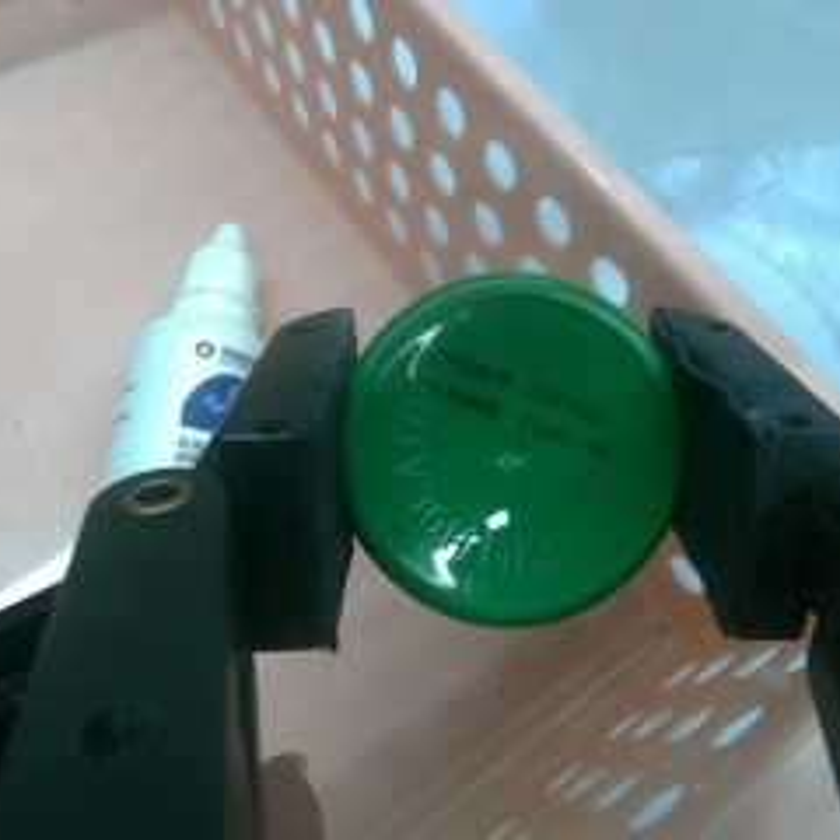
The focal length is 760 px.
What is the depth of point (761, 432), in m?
0.072
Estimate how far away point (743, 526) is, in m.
0.075
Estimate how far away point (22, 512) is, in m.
0.171
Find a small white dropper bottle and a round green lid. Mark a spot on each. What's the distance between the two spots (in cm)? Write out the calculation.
Small white dropper bottle: pixel (194, 372), depth ~ 15.6 cm
Round green lid: pixel (516, 453), depth ~ 8.0 cm
Difference in the image plane ~ 6.2 cm
Depth difference = 15.6 - 8.0 = 7.6 cm
Distance = sqrt(difference in the image plane**2 + depth difference**2) = sqrt(6.2**2 + 7.6**2) = 9.8 cm
